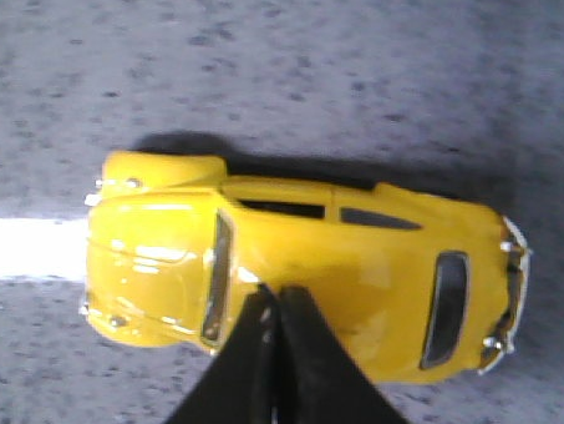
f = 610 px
### Find the depth of the point at (164, 265). Measure in cm. No need to be exact.
13

### For this photo, is the point at (440, 181) or the point at (282, 407) closer to the camera?
point at (282, 407)

### how far between the point at (481, 177) and the point at (174, 33)
Measure in cm. No need to be exact.
9

